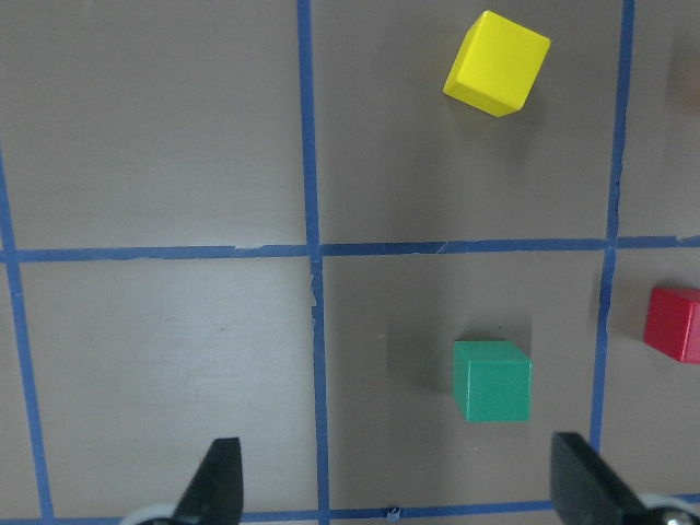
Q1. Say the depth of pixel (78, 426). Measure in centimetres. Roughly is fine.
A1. 42cm

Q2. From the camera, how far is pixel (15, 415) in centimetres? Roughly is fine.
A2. 42cm

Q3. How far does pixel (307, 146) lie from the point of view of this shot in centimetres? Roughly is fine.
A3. 39cm

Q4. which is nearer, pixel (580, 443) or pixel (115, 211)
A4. pixel (580, 443)

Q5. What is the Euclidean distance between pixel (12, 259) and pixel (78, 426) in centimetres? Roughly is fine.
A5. 15cm

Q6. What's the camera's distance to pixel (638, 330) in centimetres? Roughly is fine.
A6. 43cm

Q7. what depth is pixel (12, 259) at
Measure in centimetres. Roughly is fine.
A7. 40cm

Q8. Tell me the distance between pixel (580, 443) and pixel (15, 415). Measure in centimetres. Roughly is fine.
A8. 45cm

